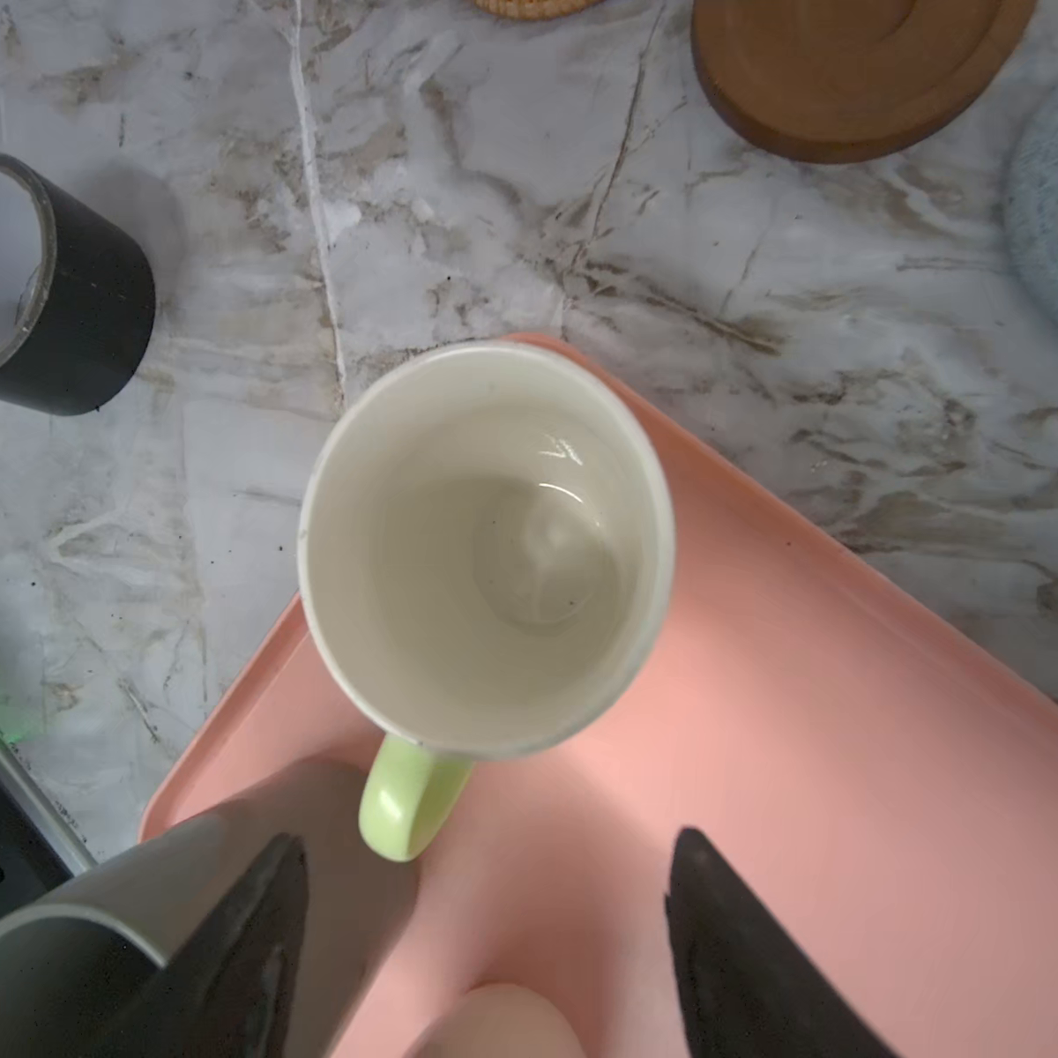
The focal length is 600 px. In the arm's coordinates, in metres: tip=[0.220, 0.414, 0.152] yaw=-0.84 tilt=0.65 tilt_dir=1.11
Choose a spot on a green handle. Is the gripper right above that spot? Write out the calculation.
Green handle: at (414, 784)
Spot straight below the gripper: (574, 715)
Offset right in the picture ≈ -0.025 m
Offset up in the picture ≈ 0.000 m
Picture right, in the arm's axes = (cos(yaw), sin(yaw)) = (cos(-0.84), sin(-0.84)) = (0.667, -0.745)
Picture up, in the arm's axes = (-sin(yaw), cos(yaw)) = (0.745, 0.667)
Move = offset right × picture right + offset up × picture up = -0.025 × (0.667, -0.745) + 0.000 × (0.745, 0.667) = (-0.017, 0.019) m
Goal = tip + move = (0.220, 0.414) + (-0.017, 0.019) = (0.203, 0.433) m
Distance to move = √((-0.017)² + 0.019²) = 0.025 m
Lined up (within 0.02 m)? 0.025 ≥ 0.02, so no
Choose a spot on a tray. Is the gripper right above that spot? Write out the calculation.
Tray: at (1008, 894)
Spot straight below the gripper: (574, 715)
Offset right in the picture ≈ 0.133 m
Offset up in the picture ≈ -0.045 m
Picture right, in the arm's axes = (cos(yaw), sin(yaw)) = (cos(-0.84), sin(-0.84)) = (0.667, -0.745)
Picture up, in the arm's axes = (-sin(yaw), cos(yaw)) = (0.745, 0.667)
Move = offset right × picture right + offset up × picture up = 0.133 × (0.667, -0.745) + (-0.045) × (0.745, 0.667) = (0.055, -0.129) m
Goal = tip + move = (0.220, 0.414) + (0.055, -0.129) = (0.275, 0.285) m
Distance to move = √(0.055² + (-0.129)²) = 0.140 m
Lined up (within 0.02 m)? 0.140 ≥ 0.02, so no
